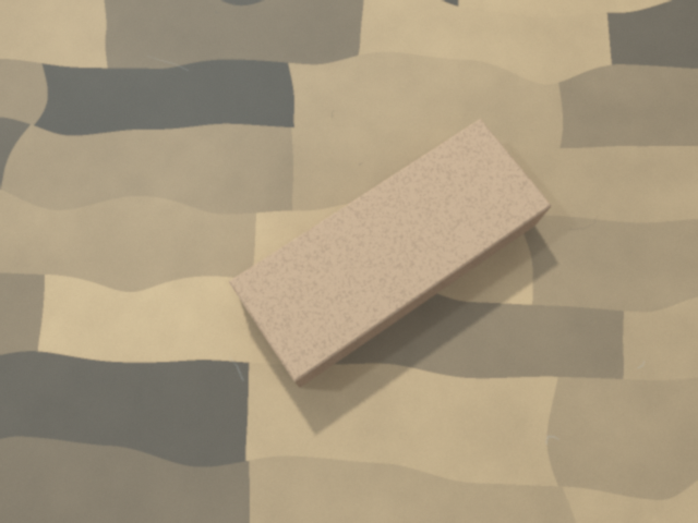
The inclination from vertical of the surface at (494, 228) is 90 deg.
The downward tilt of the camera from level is 74 deg.
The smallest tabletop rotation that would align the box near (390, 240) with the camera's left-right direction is 35 deg.
